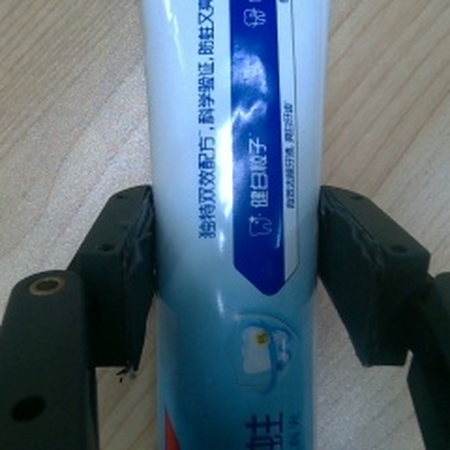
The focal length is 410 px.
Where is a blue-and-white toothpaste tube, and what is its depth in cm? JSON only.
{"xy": [235, 51], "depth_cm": 8.1}
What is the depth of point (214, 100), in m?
0.08
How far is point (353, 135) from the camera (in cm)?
11.7
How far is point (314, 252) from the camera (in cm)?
8.9
